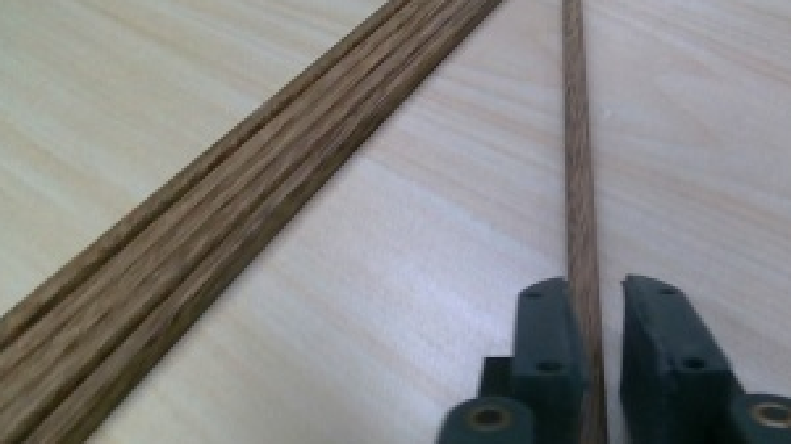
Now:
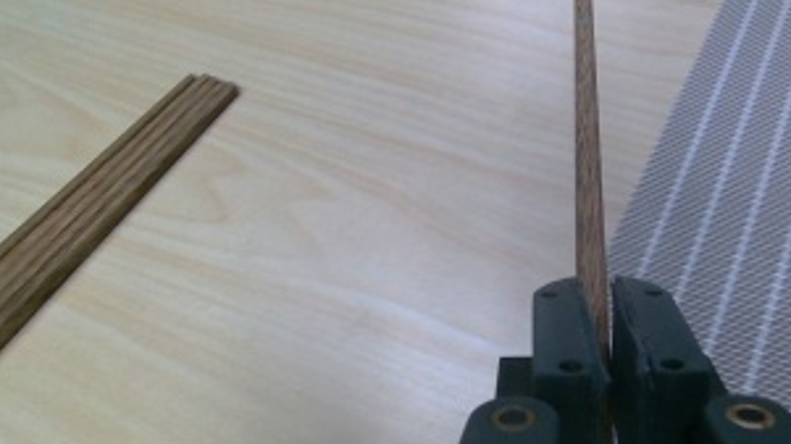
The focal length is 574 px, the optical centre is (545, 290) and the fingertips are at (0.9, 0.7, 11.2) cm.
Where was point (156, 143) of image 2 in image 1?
out of view
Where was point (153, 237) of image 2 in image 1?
[477, 94]
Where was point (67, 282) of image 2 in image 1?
[375, 134]
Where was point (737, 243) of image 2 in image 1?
out of view
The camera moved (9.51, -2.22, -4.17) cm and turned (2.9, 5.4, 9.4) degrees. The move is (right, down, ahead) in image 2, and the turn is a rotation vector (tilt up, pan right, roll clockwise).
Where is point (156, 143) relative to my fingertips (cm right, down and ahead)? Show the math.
In image 1: out of view, so can't triangulate
Depth ≈ 21.7 cm
Right of the camera ≈ -14.9 cm
Down from the camera ≈ -5.7 cm
Offset = (right, down, depth) − fingertips = (-14.9, -5.7, 21.7) − (0.9, 0.7, 11.2) = (-15.8, -6.4, 10.5) cm
Between the fingers? no
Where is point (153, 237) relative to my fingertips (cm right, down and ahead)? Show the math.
In image 1: (477, 94)
Lens distortion: small
Corrected for the turn = (477, 94) rotated by (-2.9, -5.4, -9.4) degrees = (394, 141)
Parallax in x = 394 − 153 = 241 px
Pixels from centre = 394 − 545 = -151 px
Depth = (focal length × move right − pixels from centre × move ahead) / parallax = (574 × 9.51 − (-151) × (-4.17)) / 241 = (5458.74 − 629.67) / 241 = 4829.07 / 241 = 20.0 cm
Right of the camera ≈ -13.8 cm
Down from the camera ≈ -1.9 cm
Offset = (right, down, depth) − fingertips = (-13.8, -1.9, 20.0) − (0.9, 0.7, 11.2) = (-14.7, -2.6, 8.8) cm
Between the fingers? no
